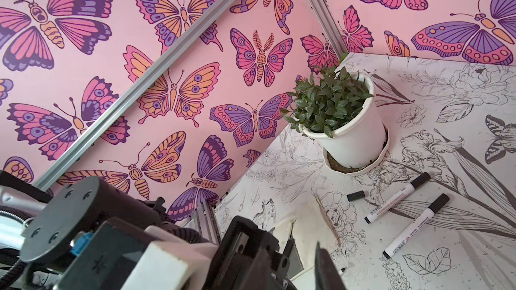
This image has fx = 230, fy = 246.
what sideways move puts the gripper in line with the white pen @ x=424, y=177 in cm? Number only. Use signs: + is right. 25
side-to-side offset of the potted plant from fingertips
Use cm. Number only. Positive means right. 9
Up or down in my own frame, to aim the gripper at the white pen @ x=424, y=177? down
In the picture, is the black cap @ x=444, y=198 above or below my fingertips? Above
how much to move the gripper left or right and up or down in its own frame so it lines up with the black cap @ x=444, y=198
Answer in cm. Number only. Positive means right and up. (26, -17)
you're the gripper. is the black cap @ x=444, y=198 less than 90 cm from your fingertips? Yes
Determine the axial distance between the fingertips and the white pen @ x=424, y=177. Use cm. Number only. 27
